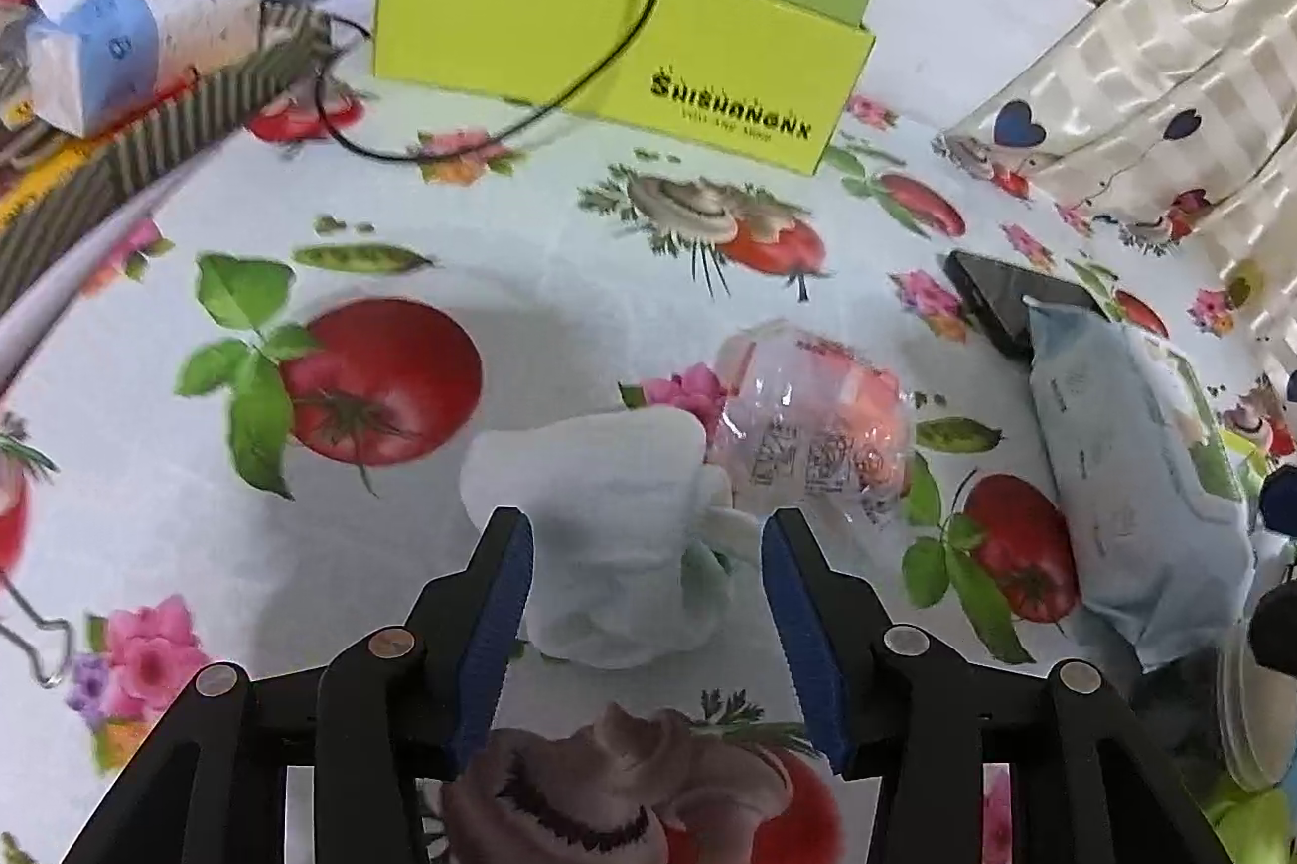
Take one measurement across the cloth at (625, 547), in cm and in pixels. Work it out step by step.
True size ≈ 6.0 cm
Edges: (564, 419), (676, 654)
Apparent size = √((676 - 564)² + (654 - 419)²) = 260 px
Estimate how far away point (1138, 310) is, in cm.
39.5
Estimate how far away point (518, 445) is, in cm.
14.2
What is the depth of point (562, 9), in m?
0.27
